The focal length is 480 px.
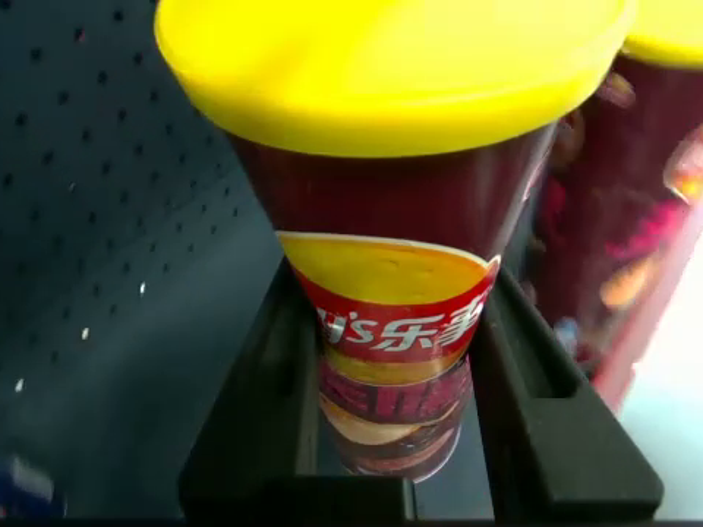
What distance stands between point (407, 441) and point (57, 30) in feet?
0.957

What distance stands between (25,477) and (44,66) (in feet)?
0.754

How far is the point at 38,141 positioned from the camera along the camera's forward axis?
28.1 cm

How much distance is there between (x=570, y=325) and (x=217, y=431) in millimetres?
243

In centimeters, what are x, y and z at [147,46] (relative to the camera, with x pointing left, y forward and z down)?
(13.2, 30.7, -14.0)

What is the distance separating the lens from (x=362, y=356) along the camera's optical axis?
0.303 ft

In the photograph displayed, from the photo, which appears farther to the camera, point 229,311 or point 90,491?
point 229,311

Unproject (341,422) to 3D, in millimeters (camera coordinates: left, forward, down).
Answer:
(2, 121, 41)

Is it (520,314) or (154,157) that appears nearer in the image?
(520,314)

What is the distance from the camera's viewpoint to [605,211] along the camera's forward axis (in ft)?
0.678

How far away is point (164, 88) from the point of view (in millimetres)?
328

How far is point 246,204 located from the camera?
422mm

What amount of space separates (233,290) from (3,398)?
17.1cm

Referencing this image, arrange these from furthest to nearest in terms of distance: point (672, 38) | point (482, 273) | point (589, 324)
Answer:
point (589, 324) → point (672, 38) → point (482, 273)

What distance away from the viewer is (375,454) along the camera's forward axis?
126 mm

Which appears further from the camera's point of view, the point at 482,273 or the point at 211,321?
the point at 211,321

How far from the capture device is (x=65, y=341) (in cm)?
34.1

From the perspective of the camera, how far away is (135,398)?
1.048 ft

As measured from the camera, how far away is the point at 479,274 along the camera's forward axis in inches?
3.05

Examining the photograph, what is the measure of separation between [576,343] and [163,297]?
0.988ft

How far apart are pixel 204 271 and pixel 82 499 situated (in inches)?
7.11

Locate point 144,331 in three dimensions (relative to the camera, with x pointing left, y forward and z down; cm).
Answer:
(15.7, 35.9, 5.2)

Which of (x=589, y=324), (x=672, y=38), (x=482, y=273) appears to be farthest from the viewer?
(x=589, y=324)
